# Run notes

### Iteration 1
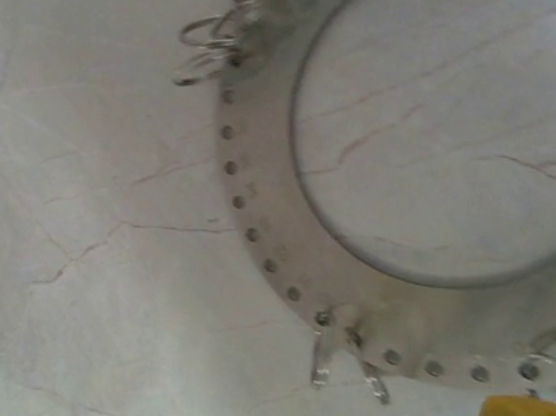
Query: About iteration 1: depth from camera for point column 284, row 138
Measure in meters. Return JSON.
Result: {"value_m": 0.180}
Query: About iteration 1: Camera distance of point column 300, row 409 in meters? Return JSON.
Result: {"value_m": 0.188}

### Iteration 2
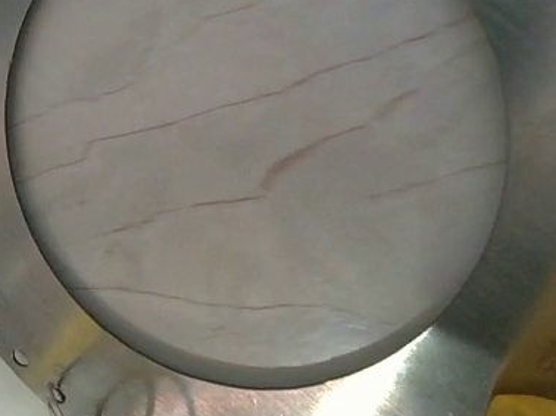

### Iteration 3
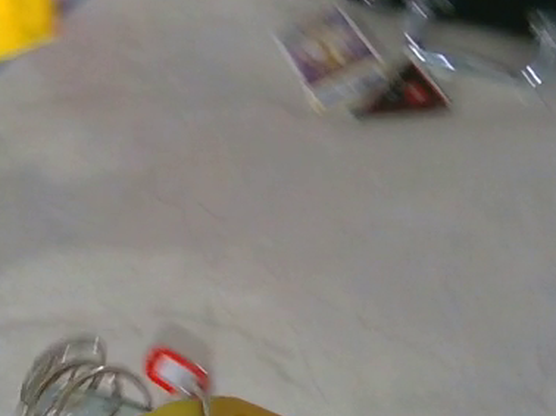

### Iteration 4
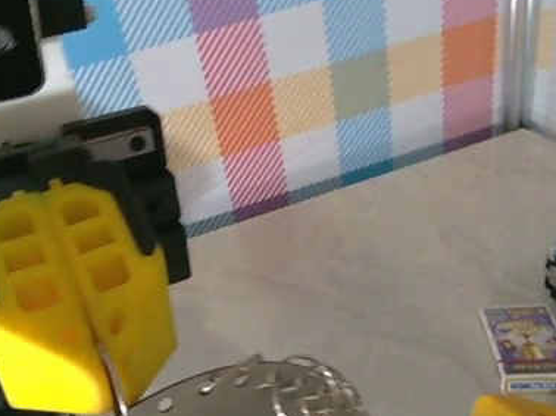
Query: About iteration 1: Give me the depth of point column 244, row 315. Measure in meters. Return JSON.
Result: {"value_m": 0.194}
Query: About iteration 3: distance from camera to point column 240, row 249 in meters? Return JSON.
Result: {"value_m": 0.402}

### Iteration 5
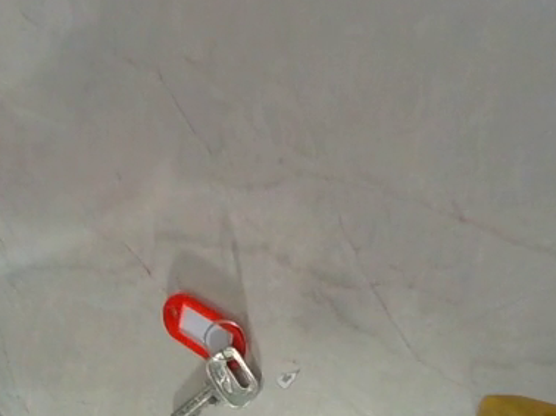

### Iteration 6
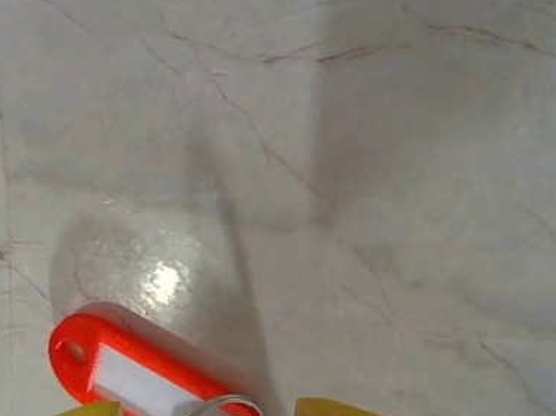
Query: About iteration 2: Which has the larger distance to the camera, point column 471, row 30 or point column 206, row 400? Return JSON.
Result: {"value": "point column 206, row 400"}
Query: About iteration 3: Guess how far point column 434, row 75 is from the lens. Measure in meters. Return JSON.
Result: {"value_m": 0.439}
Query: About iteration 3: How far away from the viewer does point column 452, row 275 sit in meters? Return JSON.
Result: {"value_m": 0.350}
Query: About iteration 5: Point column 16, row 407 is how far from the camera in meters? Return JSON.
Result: {"value_m": 0.329}
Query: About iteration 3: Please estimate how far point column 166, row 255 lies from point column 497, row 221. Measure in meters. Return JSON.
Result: {"value_m": 0.218}
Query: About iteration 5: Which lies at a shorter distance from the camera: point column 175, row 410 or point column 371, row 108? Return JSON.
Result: {"value": "point column 371, row 108"}
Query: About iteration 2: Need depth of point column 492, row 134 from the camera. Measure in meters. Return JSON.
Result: {"value_m": 0.089}
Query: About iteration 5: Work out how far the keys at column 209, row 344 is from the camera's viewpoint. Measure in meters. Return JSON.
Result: {"value_m": 0.255}
